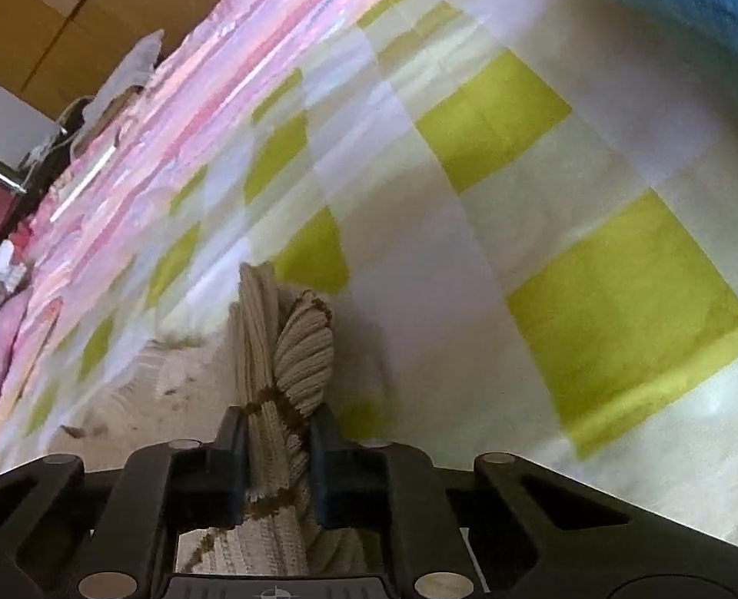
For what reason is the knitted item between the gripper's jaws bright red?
It is beige, not bright red.
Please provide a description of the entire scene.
A black gripper at the bottom of the view is pinching a beige ribbed knit item with darker brown stripes. Beneath it lies a pale cloth with yellow-green squares, and a pink striped cloth extends along the upper left. A brown surface and some assorted items are visible in the upper left corner.
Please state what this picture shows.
The picture shows a black gripper holding a bunched piece of beige ribbed knitwear above a white cloth with yellow-green checks.
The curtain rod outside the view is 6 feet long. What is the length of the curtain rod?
The curtain rod is 6 feet long.
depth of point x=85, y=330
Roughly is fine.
49 cm
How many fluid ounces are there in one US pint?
16 US fluid ounces
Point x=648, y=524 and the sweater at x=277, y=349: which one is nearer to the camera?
point x=648, y=524
